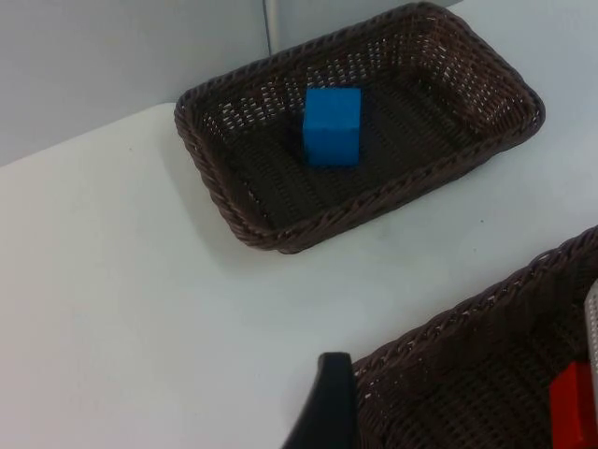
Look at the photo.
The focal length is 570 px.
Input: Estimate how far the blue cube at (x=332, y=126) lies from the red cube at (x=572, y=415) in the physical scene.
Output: 28.3 cm.
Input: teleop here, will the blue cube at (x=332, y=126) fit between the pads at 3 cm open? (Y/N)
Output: N.
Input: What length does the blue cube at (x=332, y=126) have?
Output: 7.0 cm.
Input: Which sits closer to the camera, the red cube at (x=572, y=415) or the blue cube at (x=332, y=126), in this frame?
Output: The red cube.
